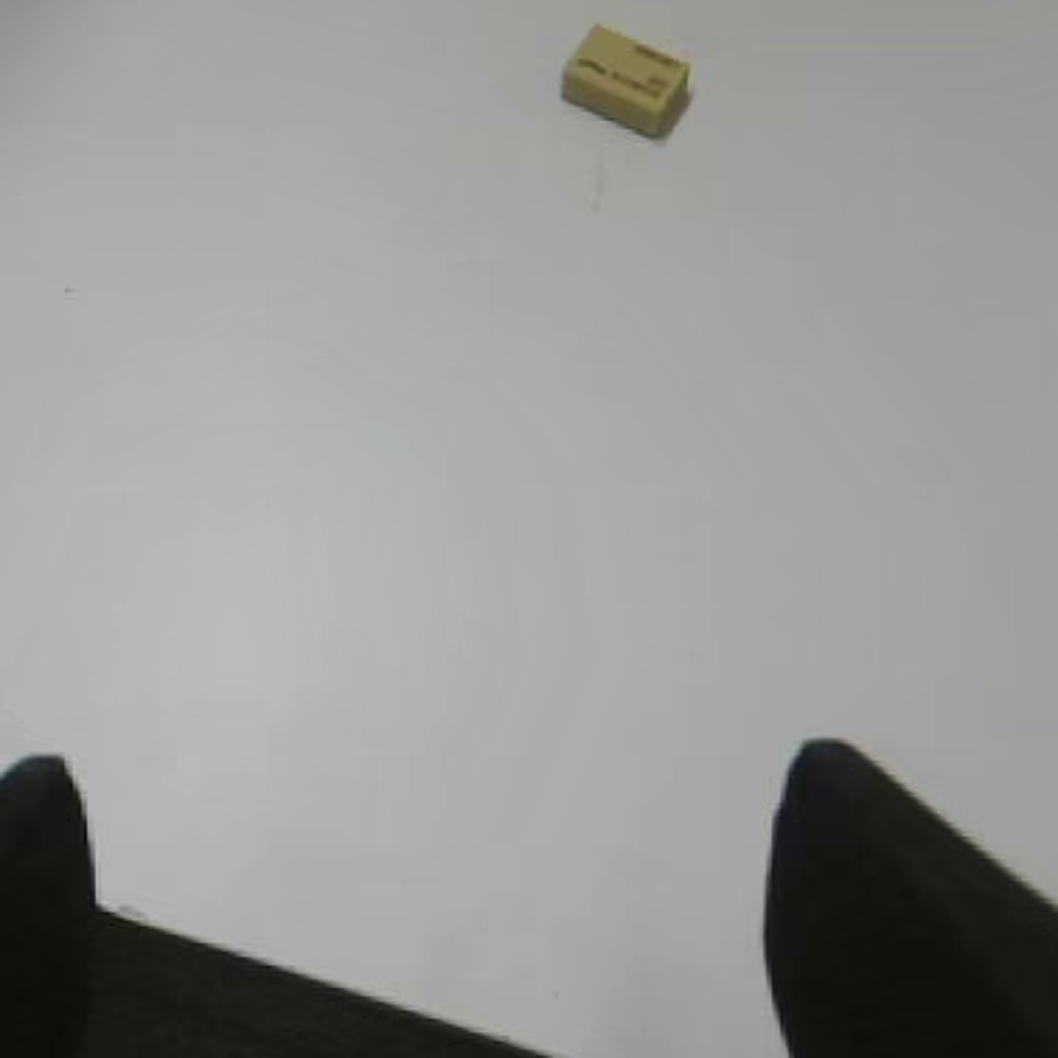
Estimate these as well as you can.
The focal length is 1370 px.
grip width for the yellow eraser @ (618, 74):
0.022 meters
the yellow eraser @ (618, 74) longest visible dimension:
0.034 meters
